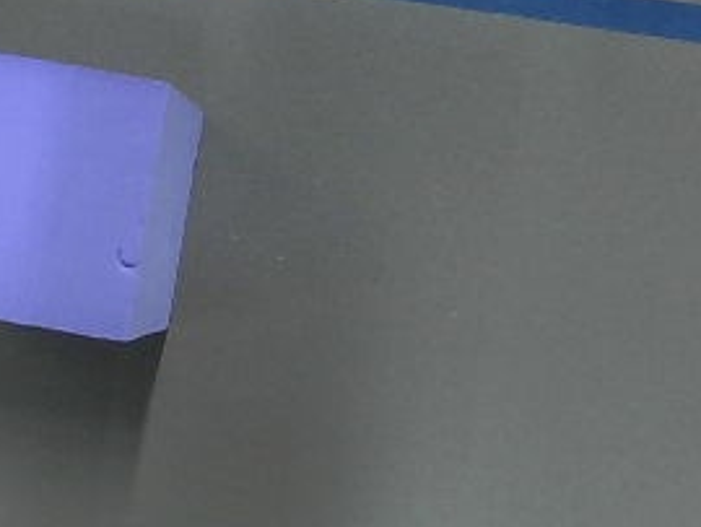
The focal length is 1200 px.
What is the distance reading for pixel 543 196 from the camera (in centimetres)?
32.9

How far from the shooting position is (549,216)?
0.33 metres

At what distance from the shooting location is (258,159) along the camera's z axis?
0.33 metres

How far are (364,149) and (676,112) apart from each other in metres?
0.09

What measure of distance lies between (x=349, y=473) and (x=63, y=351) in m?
0.09

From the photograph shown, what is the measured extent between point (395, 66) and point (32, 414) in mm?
140

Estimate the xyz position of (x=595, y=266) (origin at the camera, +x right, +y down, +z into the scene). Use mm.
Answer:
(66, 1, 329)

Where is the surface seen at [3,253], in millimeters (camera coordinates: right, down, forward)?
(-79, -2, 270)

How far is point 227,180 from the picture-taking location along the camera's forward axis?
1.083 feet

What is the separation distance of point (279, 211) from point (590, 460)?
4.28 inches

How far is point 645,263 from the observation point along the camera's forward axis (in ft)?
1.08

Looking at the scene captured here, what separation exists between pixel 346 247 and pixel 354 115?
37 millimetres

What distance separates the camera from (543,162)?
32.9cm

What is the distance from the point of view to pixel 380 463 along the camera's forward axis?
1.083 feet

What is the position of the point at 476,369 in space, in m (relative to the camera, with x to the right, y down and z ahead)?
(0.034, 0.029, 0.330)

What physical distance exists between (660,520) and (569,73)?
12.4 cm

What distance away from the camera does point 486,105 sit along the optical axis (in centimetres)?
32.9

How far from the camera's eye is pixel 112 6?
0.33 meters
